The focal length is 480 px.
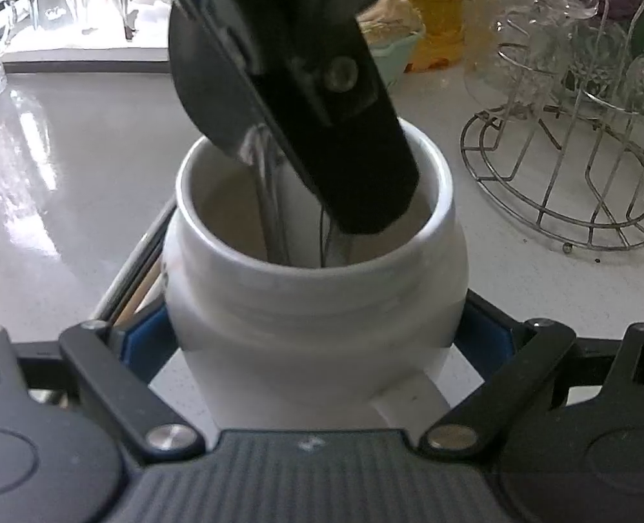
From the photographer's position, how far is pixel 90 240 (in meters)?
0.270

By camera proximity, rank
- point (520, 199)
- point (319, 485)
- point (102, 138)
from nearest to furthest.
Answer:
point (319, 485)
point (520, 199)
point (102, 138)

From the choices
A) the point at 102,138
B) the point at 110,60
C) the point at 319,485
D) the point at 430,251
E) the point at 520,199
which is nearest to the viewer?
the point at 319,485

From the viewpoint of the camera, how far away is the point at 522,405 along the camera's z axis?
0.223 feet

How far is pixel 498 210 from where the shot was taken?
0.287 meters

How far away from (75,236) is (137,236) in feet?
0.142

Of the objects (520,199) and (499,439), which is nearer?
(499,439)

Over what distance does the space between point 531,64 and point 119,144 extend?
306 mm

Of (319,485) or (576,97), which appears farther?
(576,97)

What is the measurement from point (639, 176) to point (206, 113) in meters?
0.339

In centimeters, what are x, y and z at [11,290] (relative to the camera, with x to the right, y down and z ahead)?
(-18.3, 2.4, 24.1)

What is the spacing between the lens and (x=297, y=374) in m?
0.094

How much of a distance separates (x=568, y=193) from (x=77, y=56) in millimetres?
468

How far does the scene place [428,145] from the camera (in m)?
0.112

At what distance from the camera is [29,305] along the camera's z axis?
0.234 metres

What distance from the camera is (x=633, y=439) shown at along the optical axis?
0.052m

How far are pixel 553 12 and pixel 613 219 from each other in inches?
5.55

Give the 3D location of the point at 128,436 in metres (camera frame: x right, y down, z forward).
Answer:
(-0.027, 0.026, 0.061)

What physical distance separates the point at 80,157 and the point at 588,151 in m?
0.396

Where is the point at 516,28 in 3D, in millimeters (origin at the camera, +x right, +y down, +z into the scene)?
(134, -153, 276)

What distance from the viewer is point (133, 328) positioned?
100mm

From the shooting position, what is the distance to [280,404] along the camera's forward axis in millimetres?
101
